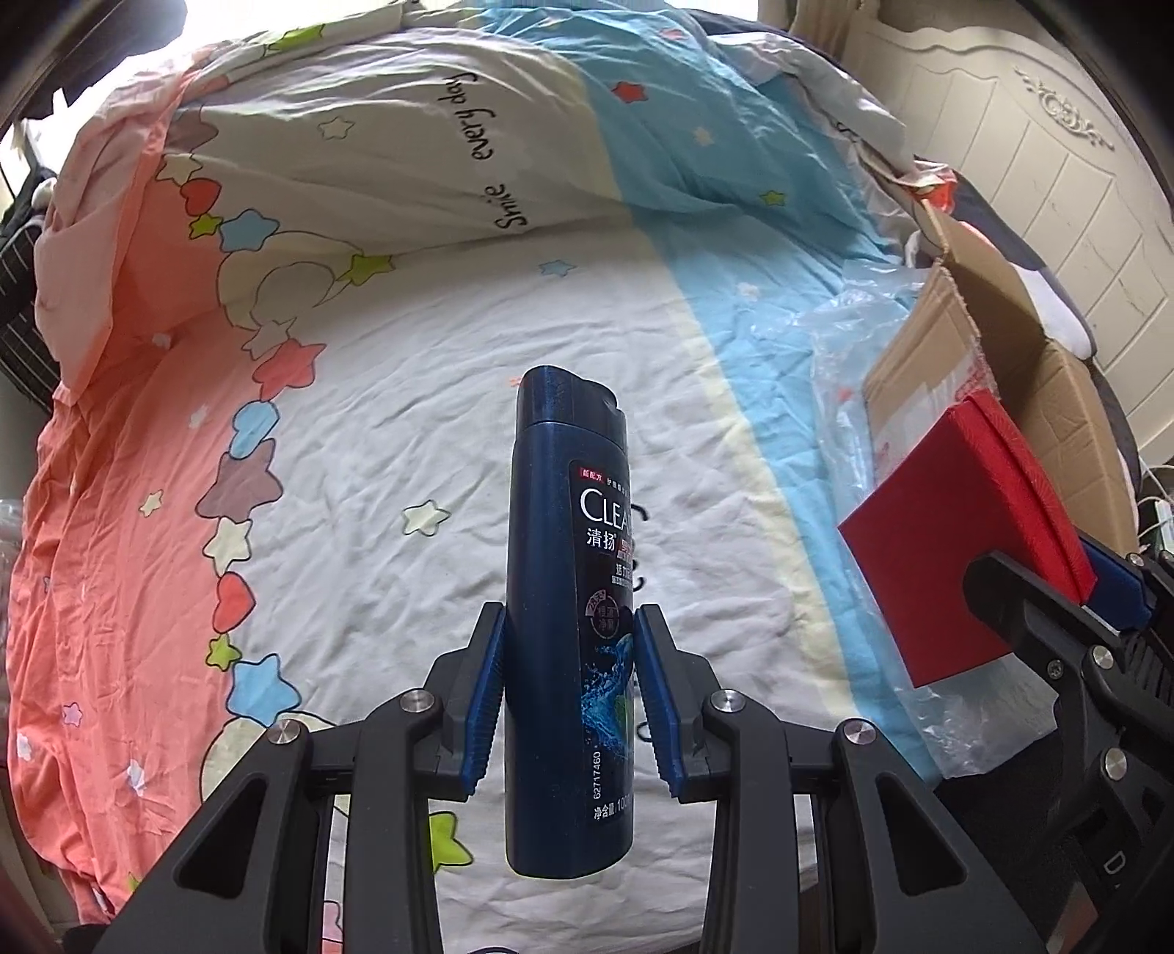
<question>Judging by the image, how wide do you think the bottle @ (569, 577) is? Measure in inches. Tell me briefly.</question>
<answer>roughly 1.2 inches</answer>
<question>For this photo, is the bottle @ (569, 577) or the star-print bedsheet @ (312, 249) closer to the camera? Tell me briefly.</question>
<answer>The bottle, it seems.</answer>
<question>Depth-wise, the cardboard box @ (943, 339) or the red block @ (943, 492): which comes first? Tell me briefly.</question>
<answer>Pretty sure it's the red block.</answer>
